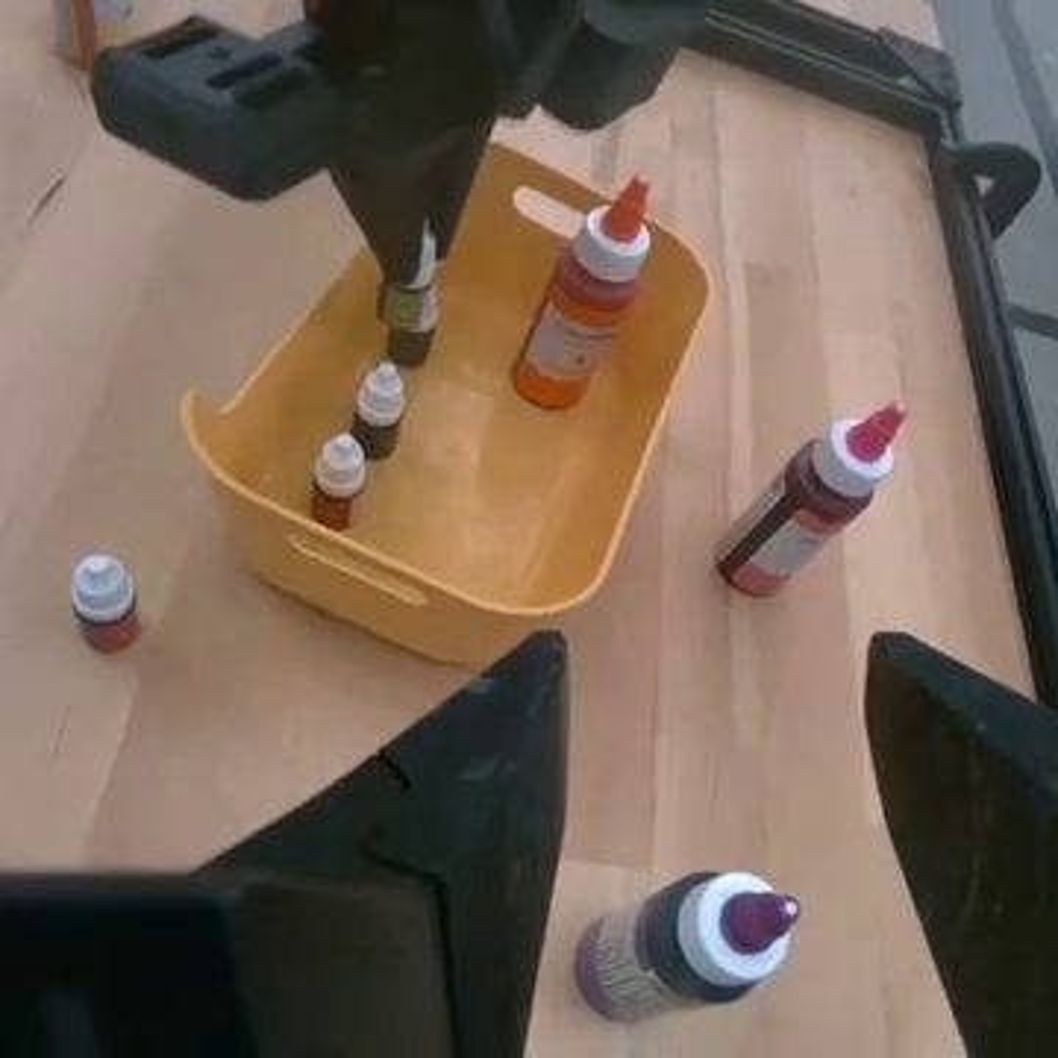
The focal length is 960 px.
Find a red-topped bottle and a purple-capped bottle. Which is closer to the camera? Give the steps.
Red-topped bottle: pixel (818, 498), depth: about 36.9 cm
Purple-capped bottle: pixel (680, 953), depth: about 25.8 cm
Depths: 25.8 < 36.9
Answer: purple-capped bottle
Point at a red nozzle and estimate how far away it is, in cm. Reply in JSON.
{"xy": [868, 439], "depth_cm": 35.4}
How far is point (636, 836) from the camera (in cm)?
35.5
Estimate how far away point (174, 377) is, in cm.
38.5
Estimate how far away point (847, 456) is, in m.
0.358
